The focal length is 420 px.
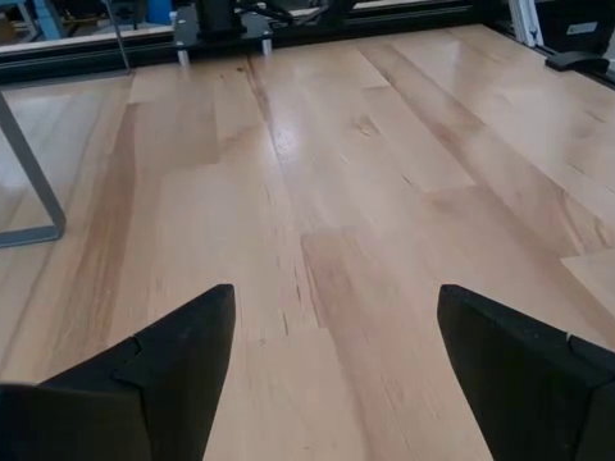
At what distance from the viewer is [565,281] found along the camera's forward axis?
0.741 ft

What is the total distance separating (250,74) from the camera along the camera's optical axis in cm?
48.3

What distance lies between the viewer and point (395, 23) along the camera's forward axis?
0.564 metres

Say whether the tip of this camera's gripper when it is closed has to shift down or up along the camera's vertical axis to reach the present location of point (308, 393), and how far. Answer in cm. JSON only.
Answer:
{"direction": "down", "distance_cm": 5.3}

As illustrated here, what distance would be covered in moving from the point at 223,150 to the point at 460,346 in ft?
0.968

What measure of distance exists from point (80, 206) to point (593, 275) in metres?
0.335

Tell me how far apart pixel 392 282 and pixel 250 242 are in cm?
9.1

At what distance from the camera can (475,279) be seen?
0.230 metres

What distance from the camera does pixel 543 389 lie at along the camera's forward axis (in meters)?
0.068

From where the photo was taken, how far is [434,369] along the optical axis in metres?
0.190

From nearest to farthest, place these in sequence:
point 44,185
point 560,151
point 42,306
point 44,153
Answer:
point 42,306 < point 44,185 < point 560,151 < point 44,153

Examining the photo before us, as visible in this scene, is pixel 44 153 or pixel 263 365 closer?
pixel 263 365

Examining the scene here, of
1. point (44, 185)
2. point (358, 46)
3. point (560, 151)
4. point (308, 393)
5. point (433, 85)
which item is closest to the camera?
point (308, 393)

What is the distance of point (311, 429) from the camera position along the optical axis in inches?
6.77

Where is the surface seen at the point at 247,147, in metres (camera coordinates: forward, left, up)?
(0.355, 0.051, 0.071)

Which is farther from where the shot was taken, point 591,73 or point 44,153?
point 591,73

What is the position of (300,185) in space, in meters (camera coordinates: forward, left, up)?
(0.308, 0.005, 0.034)

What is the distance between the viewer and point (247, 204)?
29.4 cm

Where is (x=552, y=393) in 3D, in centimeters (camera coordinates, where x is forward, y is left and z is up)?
(6.6, -3.9, -2.6)

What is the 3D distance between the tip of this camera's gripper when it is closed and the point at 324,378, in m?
0.093

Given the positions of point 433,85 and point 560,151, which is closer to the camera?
point 560,151

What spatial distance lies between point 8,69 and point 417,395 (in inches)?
23.23

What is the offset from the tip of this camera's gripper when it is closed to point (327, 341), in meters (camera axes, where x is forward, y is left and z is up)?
(0.095, -0.001, -0.035)

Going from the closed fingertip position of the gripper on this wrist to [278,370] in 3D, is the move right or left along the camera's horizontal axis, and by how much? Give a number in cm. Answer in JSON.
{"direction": "left", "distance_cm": 2.2}

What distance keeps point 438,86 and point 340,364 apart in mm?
337

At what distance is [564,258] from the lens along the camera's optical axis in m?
0.238

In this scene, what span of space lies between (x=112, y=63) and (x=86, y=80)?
0.039 metres
